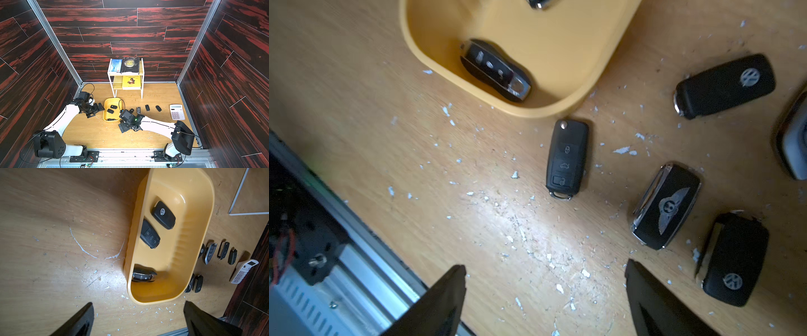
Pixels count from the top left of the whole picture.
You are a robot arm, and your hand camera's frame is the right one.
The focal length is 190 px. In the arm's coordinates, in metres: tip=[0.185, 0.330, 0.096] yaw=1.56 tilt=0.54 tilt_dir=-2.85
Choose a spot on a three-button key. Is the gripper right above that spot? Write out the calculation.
Three-button key: pixel (567, 159)
Spot straight below the gripper: (558, 226)
Gap right in the picture ≈ 0.009 m
Gap up in the picture ≈ 0.059 m
Picture right, in the arm's axes = (cos(yaw), sin(yaw)) = (cos(1.56), sin(1.56)) = (0.011, 1.000)
Picture up, in the arm's axes = (-sin(yaw), cos(yaw)) = (-1.000, 0.011)
Move = gap right × picture right + gap up × picture up = 0.009 × (0.011, 1.000) + 0.059 × (-1.000, 0.011) = (-0.059, 0.010) m
New position = tip + move = (0.185, 0.330) + (-0.059, 0.010) = (0.126, 0.340) m
Length of the move = √((-0.059)² + 0.010²) = 0.060 m
Lined up (within 0.02 m)? 0.060 ≥ 0.02, so no
